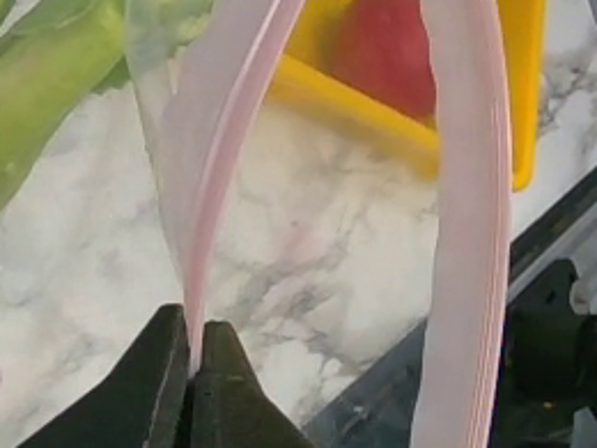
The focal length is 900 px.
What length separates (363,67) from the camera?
52.4 cm

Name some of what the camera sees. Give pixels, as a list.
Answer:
- zipper (281, 12)

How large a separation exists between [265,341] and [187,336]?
385 millimetres

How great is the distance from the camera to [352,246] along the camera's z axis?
569mm

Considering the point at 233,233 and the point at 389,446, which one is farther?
the point at 389,446

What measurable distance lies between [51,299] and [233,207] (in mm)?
124

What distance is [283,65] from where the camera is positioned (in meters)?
0.456

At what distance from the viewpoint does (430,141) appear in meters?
0.532

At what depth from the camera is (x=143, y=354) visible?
0.120 meters

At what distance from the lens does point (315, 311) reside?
54.2 cm

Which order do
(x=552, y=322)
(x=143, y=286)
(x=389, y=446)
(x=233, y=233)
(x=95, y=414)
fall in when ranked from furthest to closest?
(x=552, y=322) → (x=389, y=446) → (x=233, y=233) → (x=143, y=286) → (x=95, y=414)

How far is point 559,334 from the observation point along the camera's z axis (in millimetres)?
627

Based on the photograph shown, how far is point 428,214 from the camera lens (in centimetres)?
62.3

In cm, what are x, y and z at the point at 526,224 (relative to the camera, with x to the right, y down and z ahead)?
(17.4, 0.0, 70.6)

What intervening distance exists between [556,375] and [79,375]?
34.3cm

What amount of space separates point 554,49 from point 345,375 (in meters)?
0.361

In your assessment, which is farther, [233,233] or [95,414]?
[233,233]

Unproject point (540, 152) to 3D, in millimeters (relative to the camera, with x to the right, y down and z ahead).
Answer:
(190, -56, 727)
